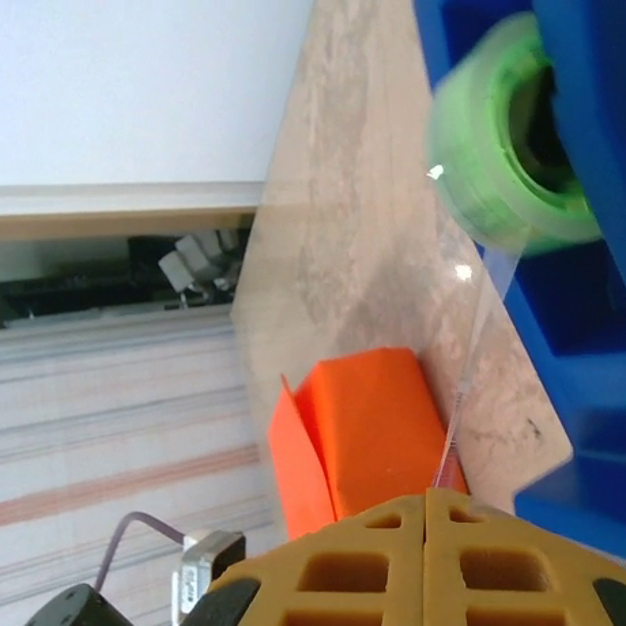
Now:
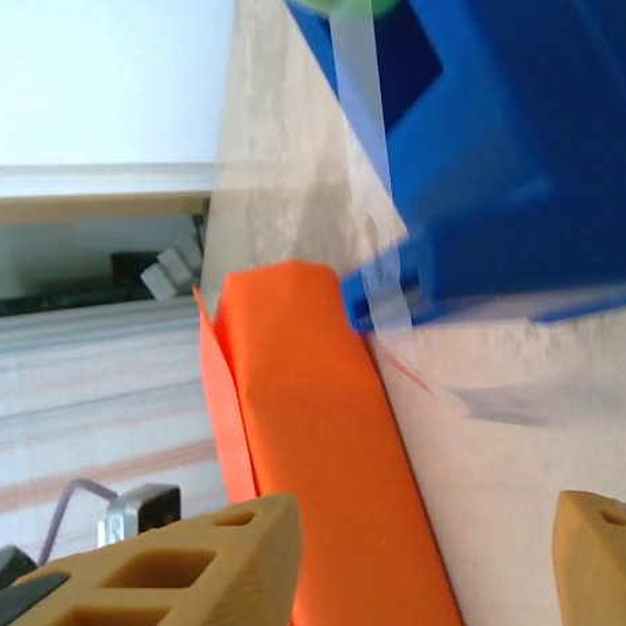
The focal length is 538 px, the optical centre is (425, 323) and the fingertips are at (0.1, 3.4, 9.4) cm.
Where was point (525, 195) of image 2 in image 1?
out of view
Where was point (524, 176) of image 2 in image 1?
out of view
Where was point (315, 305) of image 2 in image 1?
[399, 392]
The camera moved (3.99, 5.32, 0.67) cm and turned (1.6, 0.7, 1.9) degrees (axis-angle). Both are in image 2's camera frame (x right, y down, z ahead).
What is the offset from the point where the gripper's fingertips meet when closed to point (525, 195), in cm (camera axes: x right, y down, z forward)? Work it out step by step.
Same point in image 1: out of view, so can't triangulate
Depth ≈ 9.5 cm
Right of the camera = (x − centre x) × depth ÷ focal length = (525 − 425) × 9.5 ÷ 538 = 1.8 cm
Down from the camera = (y − centre y) × depth ÷ focal length = (195 − 323) × 9.5 ÷ 538 = -2.3 cm
From the fingertips = (right, down, depth) − fingertips = (1.8, -2.3, 9.5) − (0.1, 3.4, 9.4) = (1.7, -5.7, 0.1) cm
Is that point where the fingertips would close? no
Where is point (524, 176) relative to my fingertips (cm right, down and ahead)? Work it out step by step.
Same point in image 1: out of view, so can't triangulate
Depth ≈ 9.5 cm
Right of the camera = (x − centre x) × depth ÷ focal length = (524 − 425) × 9.5 ÷ 538 = 1.7 cm
Down from the camera = (y − centre y) × depth ÷ focal length = (176 − 323) × 9.5 ÷ 538 = -2.6 cm
From the fingertips = (right, down, depth) − fingertips = (1.7, -2.6, 9.5) − (0.1, 3.4, 9.4) = (1.6, -6.0, 0.1) cm
Is that point where the fingertips would close? no
